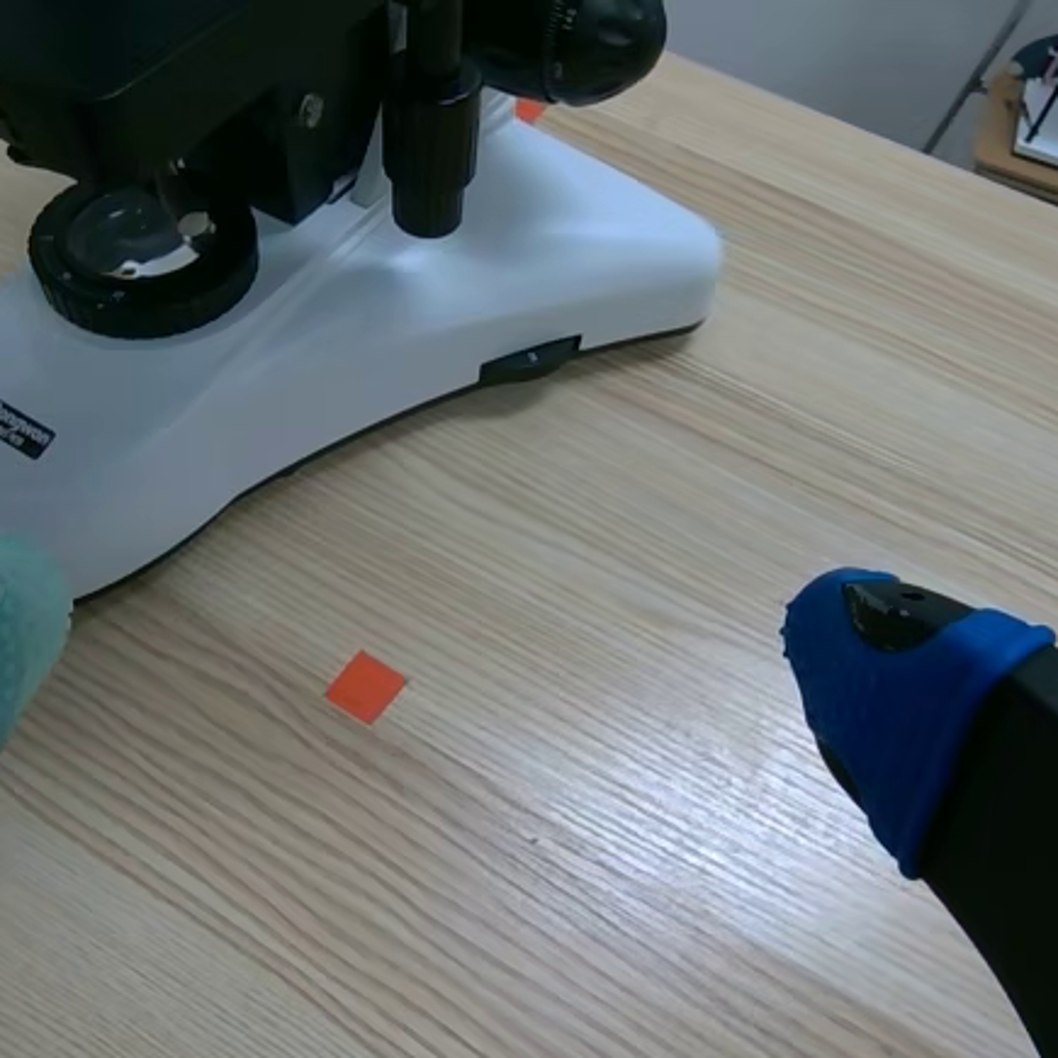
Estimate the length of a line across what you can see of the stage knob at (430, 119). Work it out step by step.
Physical size ≈ 2.7 cm
Edges: (383, 119), (480, 119)
Apparent size = 480 - 383 = 97 px
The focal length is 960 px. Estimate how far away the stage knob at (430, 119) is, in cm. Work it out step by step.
Depth = focal length × physical size / apparent size = 960 × 2.7 / 97 = 26.7 cm
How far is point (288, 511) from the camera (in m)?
0.332
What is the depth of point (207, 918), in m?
0.262
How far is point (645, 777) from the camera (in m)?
0.294
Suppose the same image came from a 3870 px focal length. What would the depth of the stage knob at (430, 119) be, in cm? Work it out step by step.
Depth = focal length × physical size / apparent size = 3870 × 2.7 / 97 = 107.7 cm
